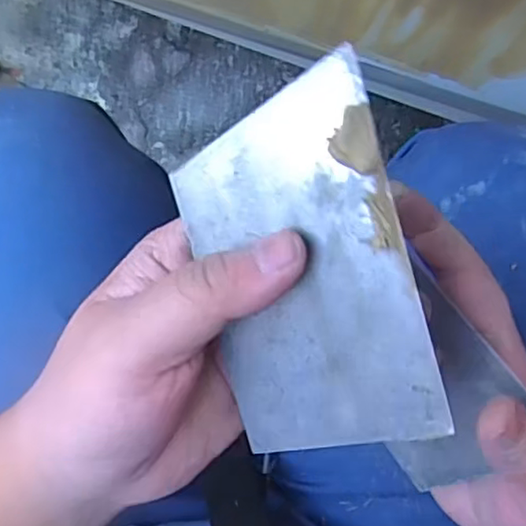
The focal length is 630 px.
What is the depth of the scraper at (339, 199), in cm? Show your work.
Edge pixels: (333, 51), (437, 439)
Real size ≈ 13.1 cm
Size in the image = √((437 - 333)² + (439 - 51)²) = 402 px
Depth = focal length · real size / size in the image = 630 · 13.1 / 402 = 20.5 cm
